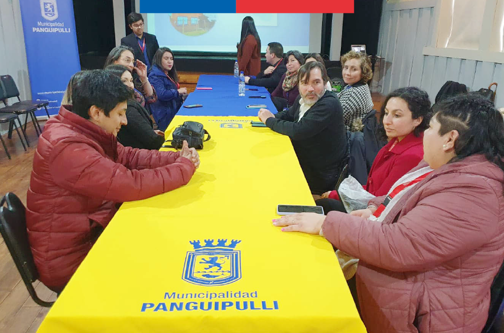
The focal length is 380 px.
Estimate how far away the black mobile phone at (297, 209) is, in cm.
135.0
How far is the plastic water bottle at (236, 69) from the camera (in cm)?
570.3
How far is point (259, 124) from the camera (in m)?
2.708
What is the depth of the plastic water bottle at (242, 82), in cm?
426.6
